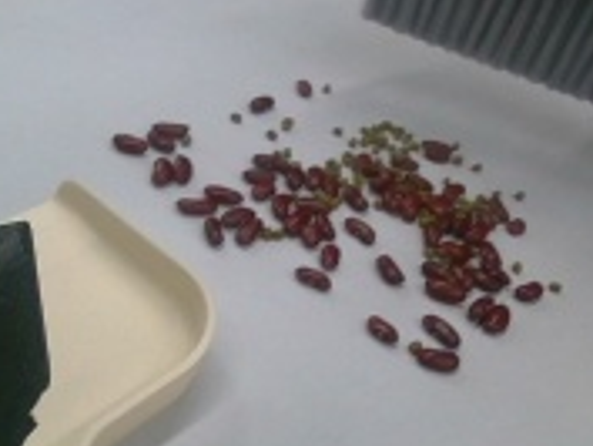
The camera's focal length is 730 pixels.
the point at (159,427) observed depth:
0.223 m
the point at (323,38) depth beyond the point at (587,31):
0.101 m
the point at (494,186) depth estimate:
0.366 m
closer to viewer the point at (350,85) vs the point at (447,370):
The point at (447,370)
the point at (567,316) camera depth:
0.298 m
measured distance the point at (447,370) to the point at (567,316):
0.070 m
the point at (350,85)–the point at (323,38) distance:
0.060 m
